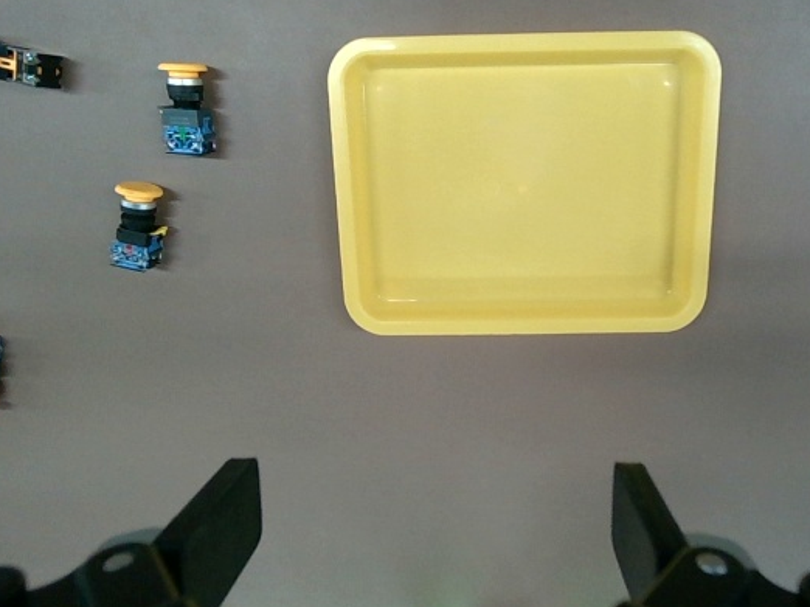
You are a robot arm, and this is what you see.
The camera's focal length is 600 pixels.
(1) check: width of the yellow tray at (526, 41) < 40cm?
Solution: Yes
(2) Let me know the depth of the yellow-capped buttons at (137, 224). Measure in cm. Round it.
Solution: Approximately 55cm
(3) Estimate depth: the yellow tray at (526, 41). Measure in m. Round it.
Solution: Approximately 0.50m
